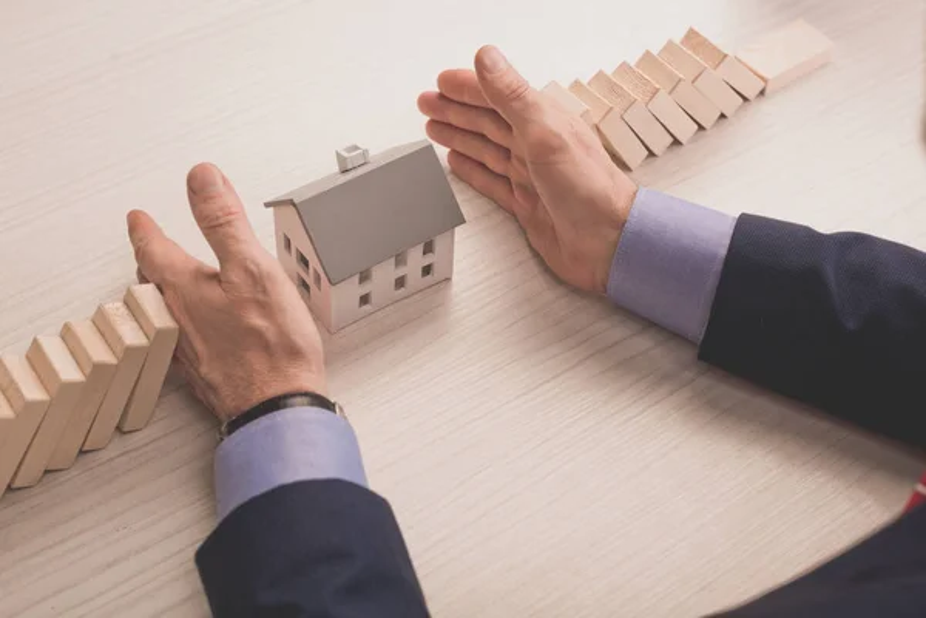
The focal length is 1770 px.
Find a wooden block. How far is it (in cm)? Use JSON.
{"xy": [59, 407], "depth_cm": 90.9}
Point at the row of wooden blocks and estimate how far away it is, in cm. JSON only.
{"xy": [686, 88], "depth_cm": 112.7}
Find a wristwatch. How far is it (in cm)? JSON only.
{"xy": [277, 407], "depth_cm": 91.0}
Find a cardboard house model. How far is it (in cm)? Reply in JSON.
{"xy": [368, 232], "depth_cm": 96.6}
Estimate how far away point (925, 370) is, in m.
0.937
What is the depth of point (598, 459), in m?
0.955
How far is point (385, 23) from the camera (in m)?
1.185
